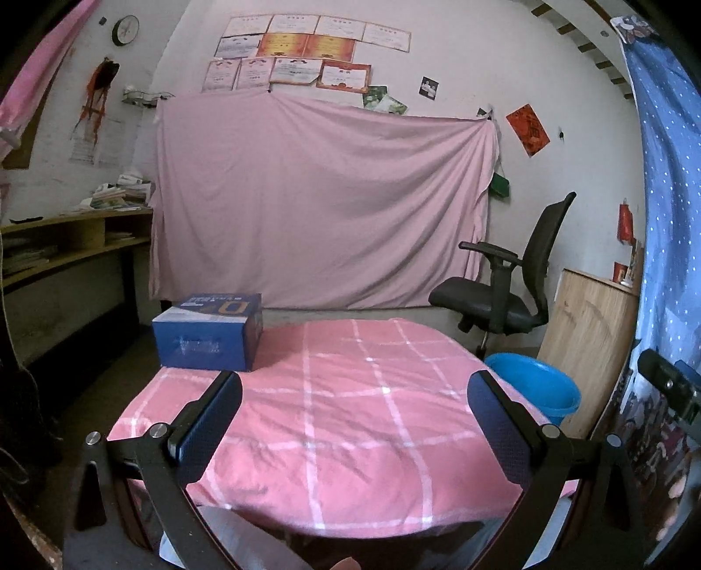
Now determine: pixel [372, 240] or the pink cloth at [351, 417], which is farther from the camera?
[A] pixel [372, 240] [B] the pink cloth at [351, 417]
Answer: [A]
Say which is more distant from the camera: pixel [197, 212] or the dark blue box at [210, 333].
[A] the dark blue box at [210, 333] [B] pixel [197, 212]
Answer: [B]
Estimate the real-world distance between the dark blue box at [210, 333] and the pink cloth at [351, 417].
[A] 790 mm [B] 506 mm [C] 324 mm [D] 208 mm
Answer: [D]
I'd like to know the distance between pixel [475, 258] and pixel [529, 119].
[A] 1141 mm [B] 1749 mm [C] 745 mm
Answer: [A]
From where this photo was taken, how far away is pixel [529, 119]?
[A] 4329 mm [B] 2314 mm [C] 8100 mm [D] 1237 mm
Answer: [D]
